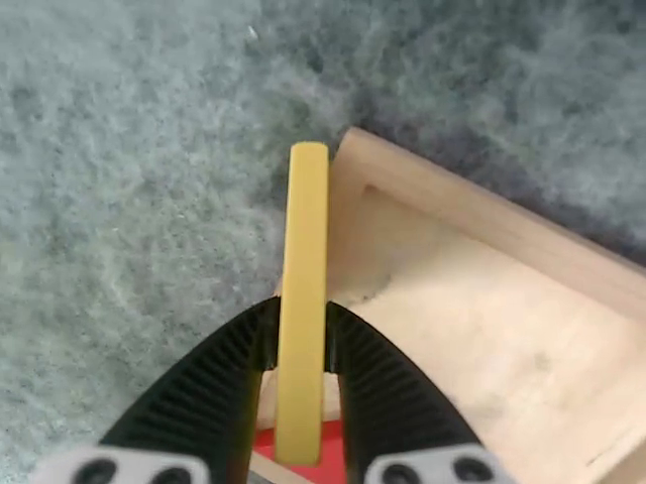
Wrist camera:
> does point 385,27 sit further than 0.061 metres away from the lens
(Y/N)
Y.
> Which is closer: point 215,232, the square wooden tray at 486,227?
The square wooden tray at 486,227.
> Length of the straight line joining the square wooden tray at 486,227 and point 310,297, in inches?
1.9 inches.
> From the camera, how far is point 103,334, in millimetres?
187 millimetres.
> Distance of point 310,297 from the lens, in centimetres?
10.2 centimetres.
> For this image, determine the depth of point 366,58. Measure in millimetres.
112 millimetres.
